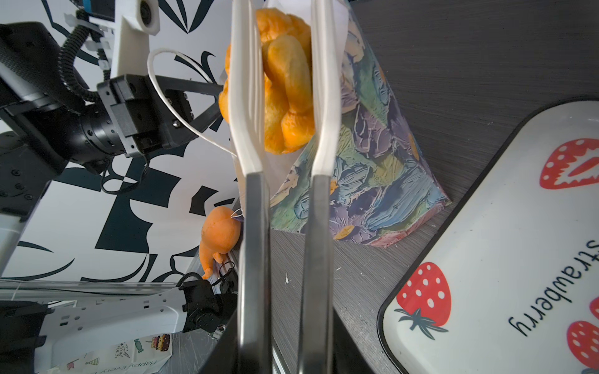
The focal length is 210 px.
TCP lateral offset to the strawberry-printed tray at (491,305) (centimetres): right 23
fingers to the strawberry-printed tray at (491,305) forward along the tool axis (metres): 0.09
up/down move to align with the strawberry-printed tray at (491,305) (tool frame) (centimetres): down 12
